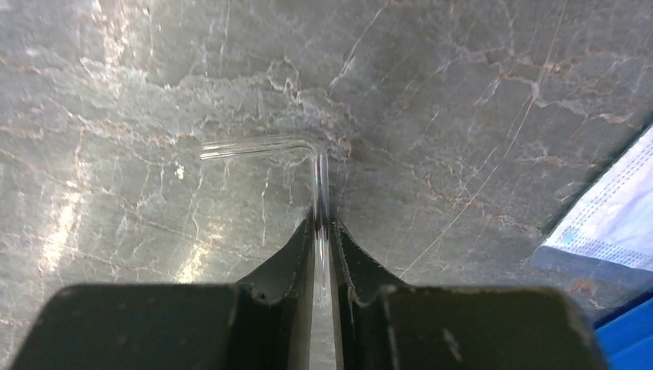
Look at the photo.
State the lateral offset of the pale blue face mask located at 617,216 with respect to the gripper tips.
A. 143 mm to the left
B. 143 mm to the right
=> B. 143 mm to the right
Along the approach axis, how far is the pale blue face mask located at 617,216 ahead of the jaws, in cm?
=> 0.8 cm
